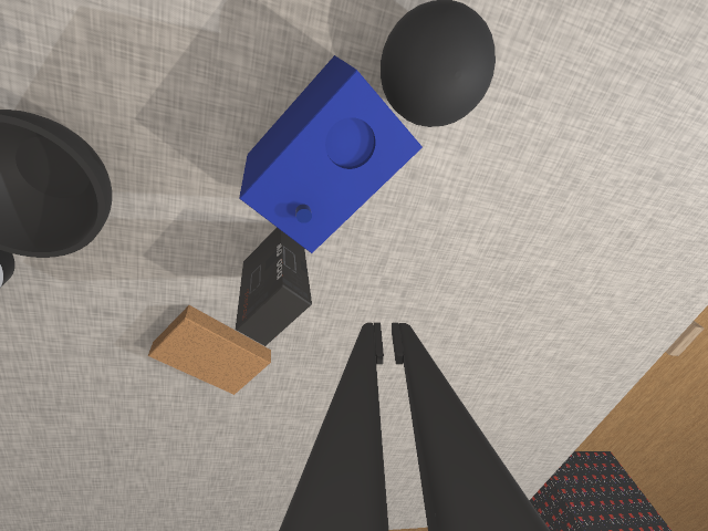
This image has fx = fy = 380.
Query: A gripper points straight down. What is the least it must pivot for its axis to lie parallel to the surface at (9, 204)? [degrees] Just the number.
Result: 33
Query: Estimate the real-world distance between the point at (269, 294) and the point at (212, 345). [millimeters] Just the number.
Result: 128
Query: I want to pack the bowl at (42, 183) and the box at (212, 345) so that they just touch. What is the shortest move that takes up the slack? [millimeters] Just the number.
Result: 94
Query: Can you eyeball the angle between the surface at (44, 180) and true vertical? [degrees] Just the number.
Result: 90
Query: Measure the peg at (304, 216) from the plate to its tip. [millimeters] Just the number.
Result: 6
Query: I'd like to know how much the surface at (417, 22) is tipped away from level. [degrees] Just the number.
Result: 64
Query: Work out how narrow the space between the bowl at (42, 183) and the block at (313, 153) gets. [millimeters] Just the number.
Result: 80
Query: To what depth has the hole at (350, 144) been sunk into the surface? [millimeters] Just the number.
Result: 4
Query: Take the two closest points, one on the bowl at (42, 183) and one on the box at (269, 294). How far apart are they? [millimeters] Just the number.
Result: 94
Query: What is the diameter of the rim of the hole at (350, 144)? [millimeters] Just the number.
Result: 26
